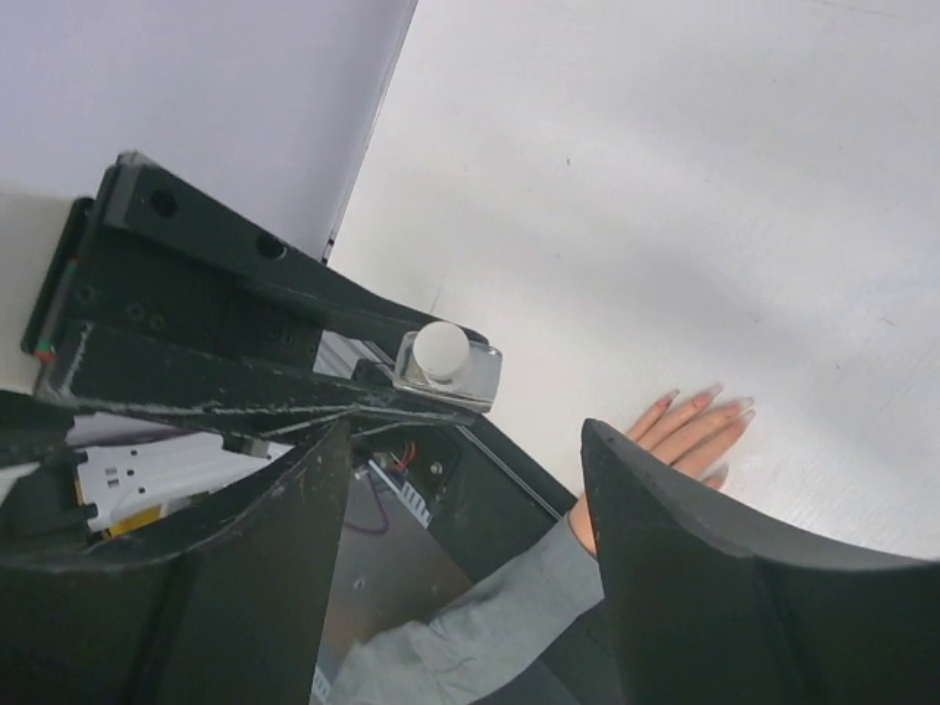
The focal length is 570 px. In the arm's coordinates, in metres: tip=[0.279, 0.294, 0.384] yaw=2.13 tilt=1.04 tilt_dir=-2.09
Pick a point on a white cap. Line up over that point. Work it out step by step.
White cap: pixel (442, 345)
Spot straight below the gripper: (778, 375)
Error right in the image: about -0.021 m
Error up in the image: about 0.021 m
Image right, in the arm's axes = (cos(yaw), sin(yaw)) = (cos(2.13), sin(2.13)) = (-0.531, 0.848)
Image up, in the arm's axes = (-sin(yaw), cos(yaw)) = (-0.848, -0.531)
Move = error right * image right + error up * image up = -0.021 * (-0.531, 0.848) + 0.021 * (-0.848, -0.531) = (-0.007, -0.029) m
Target = tip + move = (0.279, 0.294) + (-0.007, -0.029) = (0.272, 0.265) m
Length of the move = sqrt((-0.007)^2 + (-0.029)^2) = 0.030 m
Lined up before the move (within 0.02 m)? 0.030 >= 0.02, so no
